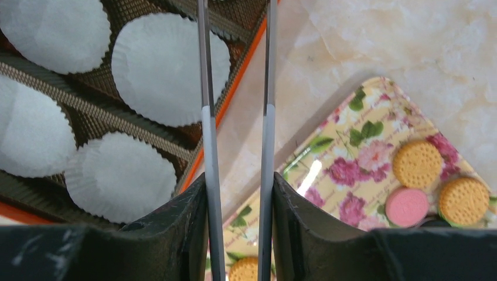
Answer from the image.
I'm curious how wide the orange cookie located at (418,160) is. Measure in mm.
Approximately 47 mm.
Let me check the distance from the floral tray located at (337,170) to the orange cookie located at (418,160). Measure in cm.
Approximately 8.0 cm.
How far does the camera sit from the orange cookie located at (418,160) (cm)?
Approximately 25.0 cm.
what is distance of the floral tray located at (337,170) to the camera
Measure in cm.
Approximately 26.0 cm.
